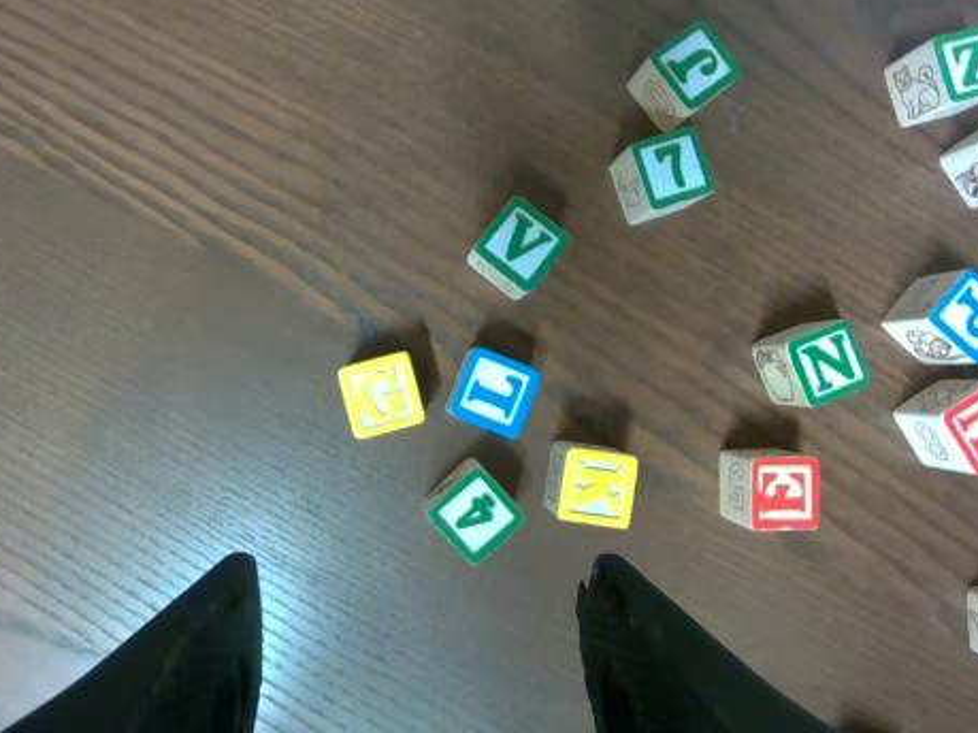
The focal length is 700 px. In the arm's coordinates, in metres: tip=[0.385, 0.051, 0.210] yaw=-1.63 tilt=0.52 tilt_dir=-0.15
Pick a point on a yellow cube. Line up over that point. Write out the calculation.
Yellow cube: pixel (384, 410)
Spot straight below the gripper: (388, 453)
Gap right in the image ≈ -0.002 m
Gap up in the image ≈ 0.020 m
Image right, in the arm's axes = (cos(yaw), sin(yaw)) = (cos(-1.63), sin(-1.63)) = (-0.059, -0.998)
Image up, in the arm's axes = (-sin(yaw), cos(yaw)) = (0.998, -0.059)
Move = gap right × image right + gap up × image up = -0.002 × (-0.059, -0.998) + 0.020 × (0.998, -0.059) = (0.020, 0.001) m
Goal = tip + move = (0.385, 0.051) + (0.020, 0.001) = (0.405, 0.052) m
Distance to move = √(0.020² + 0.001²) = 0.02002 m
Lined up to begin with (within 0.02 m)? 0.02002 ≥ 0.02, so no
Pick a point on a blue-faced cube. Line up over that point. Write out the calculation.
Blue-faced cube: pixel (499, 382)
Spot straight below the gripper: (388, 453)
Gap right in the image ≈ 0.045 m
Gap up in the image ≈ 0.032 m
Image right, in the arm's axes = (cos(yaw), sin(yaw)) = (cos(-1.63), sin(-1.63)) = (-0.059, -0.998)
Image up, in the arm's axes = (-sin(yaw), cos(yaw)) = (0.998, -0.059)
Move = gap right × image right + gap up × image up = 0.045 × (-0.059, -0.998) + 0.032 × (0.998, -0.059) = (0.029, -0.047) m
Goal = tip + move = (0.385, 0.051) + (0.029, -0.047) = (0.414, 0.004) m
Distance to move = √(0.029² + (-0.047)²) = 0.055 m
Lined up to begin with (within 0.02 m)? 0.055 ≥ 0.02, so no
